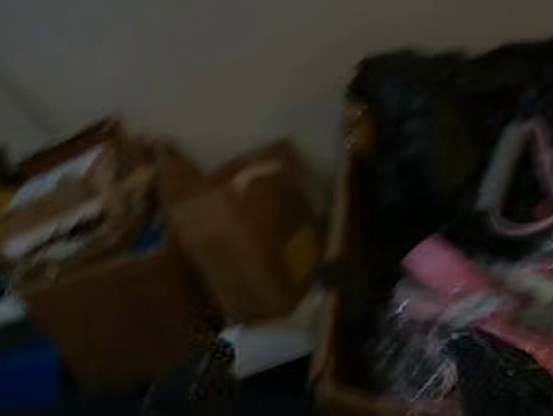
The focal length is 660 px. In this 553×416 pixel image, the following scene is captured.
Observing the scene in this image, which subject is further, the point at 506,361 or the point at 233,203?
the point at 233,203

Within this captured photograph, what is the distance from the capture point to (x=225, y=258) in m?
0.962

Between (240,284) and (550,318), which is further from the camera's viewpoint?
(240,284)

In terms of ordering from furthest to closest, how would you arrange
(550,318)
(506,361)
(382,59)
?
1. (382,59)
2. (550,318)
3. (506,361)

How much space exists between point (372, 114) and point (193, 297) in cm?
40.2

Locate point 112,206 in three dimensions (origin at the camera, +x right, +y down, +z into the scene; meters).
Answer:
(-0.239, -0.002, 0.980)

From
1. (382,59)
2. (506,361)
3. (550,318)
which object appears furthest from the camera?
(382,59)

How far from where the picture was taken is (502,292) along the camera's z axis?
0.658m

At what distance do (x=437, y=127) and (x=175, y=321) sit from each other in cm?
51.3

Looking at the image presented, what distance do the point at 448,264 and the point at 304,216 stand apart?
1.224 feet

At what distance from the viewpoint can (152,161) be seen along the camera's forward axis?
1.067m

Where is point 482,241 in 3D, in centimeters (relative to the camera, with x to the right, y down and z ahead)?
(22.9, 3.7, 73.0)

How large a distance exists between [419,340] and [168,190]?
0.527 m

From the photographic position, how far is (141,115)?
3.732 ft

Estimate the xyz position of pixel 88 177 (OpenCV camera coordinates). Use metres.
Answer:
(-0.275, -0.044, 0.988)

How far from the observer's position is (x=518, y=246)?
0.700 m

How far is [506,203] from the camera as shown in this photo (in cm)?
72.2

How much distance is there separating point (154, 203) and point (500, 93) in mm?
526

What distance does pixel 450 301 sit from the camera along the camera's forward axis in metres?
0.623

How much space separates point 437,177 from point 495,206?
75mm

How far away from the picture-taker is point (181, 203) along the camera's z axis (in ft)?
3.168

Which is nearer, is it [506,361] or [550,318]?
[506,361]

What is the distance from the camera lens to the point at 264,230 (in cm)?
95.2
